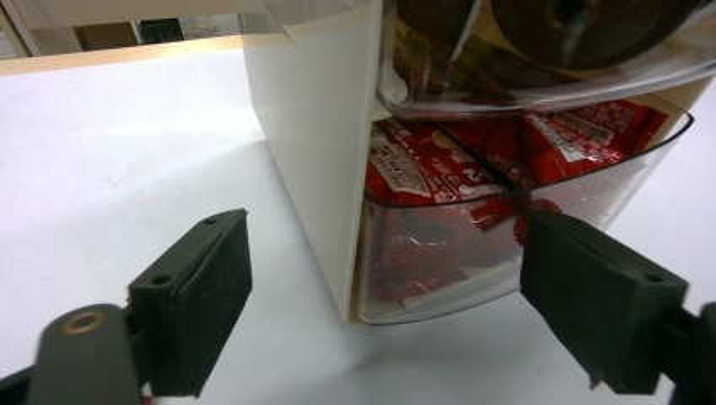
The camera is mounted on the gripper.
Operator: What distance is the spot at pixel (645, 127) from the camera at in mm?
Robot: approximately 132 millimeters
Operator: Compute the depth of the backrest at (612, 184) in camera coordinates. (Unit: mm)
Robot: can't see any backrest
